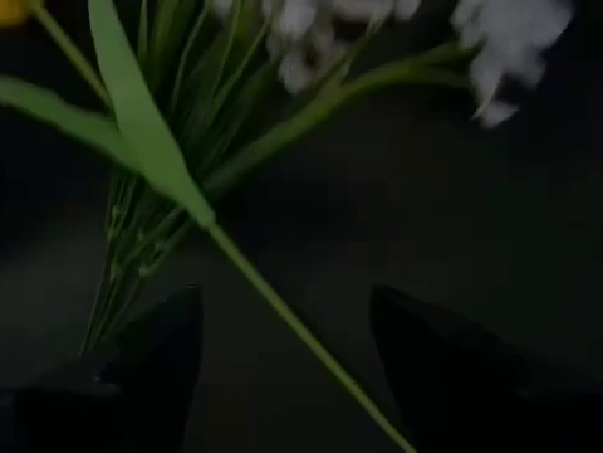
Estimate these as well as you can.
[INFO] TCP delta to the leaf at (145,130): Left 56 millimeters / up 36 millimeters / forward 83 millimeters
